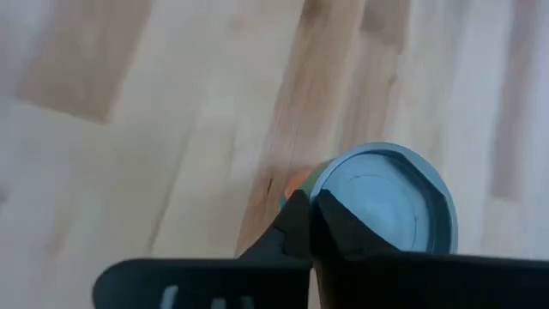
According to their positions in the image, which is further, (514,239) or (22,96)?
(514,239)

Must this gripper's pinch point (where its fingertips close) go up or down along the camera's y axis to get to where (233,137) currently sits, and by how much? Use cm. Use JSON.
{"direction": "up", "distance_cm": 3.0}

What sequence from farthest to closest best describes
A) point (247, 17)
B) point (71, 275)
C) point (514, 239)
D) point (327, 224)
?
point (514, 239) > point (247, 17) > point (71, 275) > point (327, 224)

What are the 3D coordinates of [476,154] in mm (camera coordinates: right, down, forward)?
(152, -2, 212)

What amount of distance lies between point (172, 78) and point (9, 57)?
8.0 cm

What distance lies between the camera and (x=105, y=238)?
5.72 inches

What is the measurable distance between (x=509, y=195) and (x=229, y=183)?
21.7 cm

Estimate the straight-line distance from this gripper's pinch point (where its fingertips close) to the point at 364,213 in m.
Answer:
0.027

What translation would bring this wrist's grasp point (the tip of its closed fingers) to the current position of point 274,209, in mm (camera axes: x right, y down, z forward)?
(-13, 13, 60)

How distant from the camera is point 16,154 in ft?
0.458

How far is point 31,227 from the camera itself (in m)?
0.138

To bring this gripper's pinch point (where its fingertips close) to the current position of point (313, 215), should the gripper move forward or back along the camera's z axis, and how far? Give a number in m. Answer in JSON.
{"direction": "back", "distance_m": 0.021}

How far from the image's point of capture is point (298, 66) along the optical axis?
0.601 feet

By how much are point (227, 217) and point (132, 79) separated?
3.77 inches

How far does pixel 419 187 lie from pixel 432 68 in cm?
13.0

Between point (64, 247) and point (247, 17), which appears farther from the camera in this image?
point (247, 17)

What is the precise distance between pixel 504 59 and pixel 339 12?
15.1 centimetres

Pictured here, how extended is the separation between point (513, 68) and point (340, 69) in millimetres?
160

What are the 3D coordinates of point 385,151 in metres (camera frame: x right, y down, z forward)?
(0.045, -0.002, 0.119)

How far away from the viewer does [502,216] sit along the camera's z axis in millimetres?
212

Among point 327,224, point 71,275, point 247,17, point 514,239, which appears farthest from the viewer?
point 514,239

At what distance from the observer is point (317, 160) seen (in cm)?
18.0

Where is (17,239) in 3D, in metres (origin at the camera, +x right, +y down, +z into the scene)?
(-0.129, 0.040, 0.136)

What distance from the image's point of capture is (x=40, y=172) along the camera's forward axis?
0.141 m

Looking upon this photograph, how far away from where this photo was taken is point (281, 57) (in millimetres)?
181

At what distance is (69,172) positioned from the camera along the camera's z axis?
0.474ft
